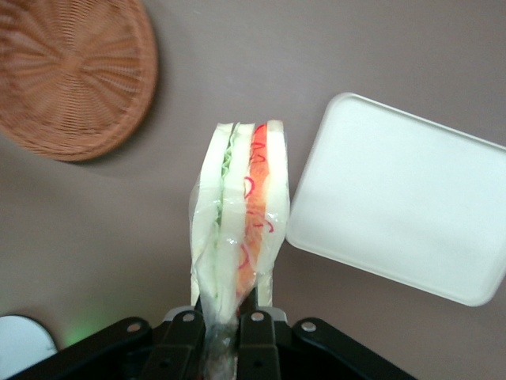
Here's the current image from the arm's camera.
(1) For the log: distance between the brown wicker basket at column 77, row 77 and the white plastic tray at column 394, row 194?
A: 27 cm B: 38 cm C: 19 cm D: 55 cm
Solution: D
